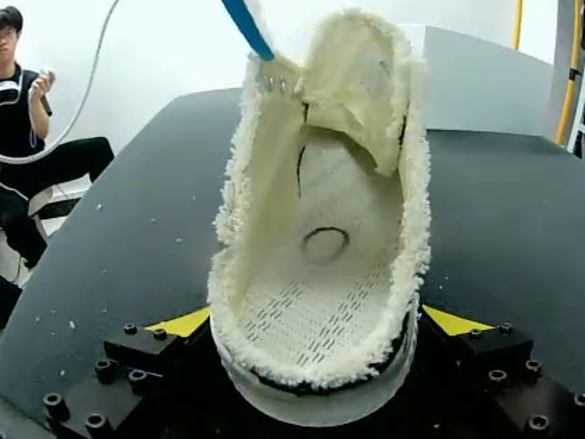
Of pixel (168,39) and pixel (90,257), nearest the camera position is pixel (90,257).
The image puts pixel (74,113) at a depth of 1.294 metres.
The distance from pixel (90,257) to pixel (126,236) is 0.031 metres.
The camera is separated from pixel (319,252) by 0.144 metres.
The z-distance from the camera to pixel (126,236) is 0.179 metres.
